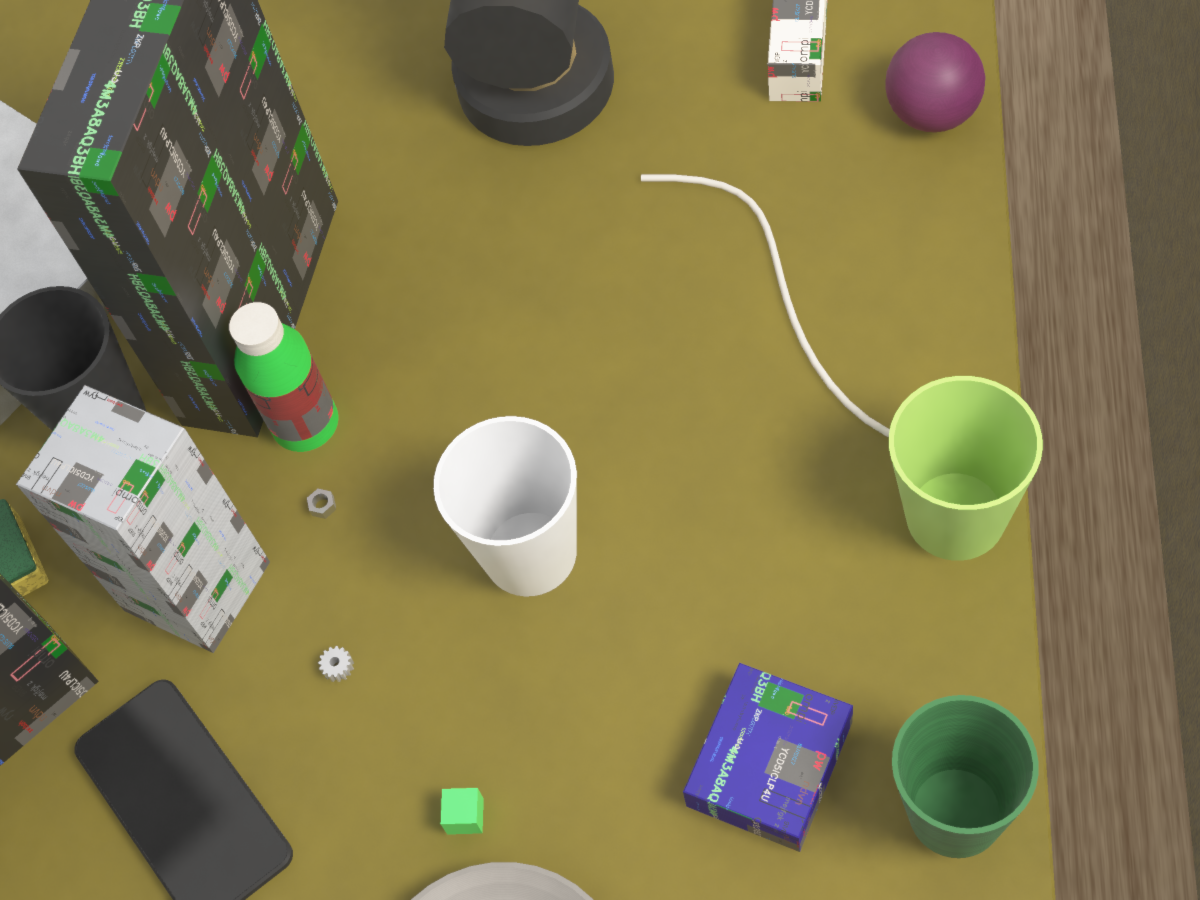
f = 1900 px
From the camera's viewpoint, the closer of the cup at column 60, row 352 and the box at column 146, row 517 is the box.
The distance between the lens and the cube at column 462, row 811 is 1098 mm.
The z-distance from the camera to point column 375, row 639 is 1178 mm.
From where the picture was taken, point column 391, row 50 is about 1395 mm away.
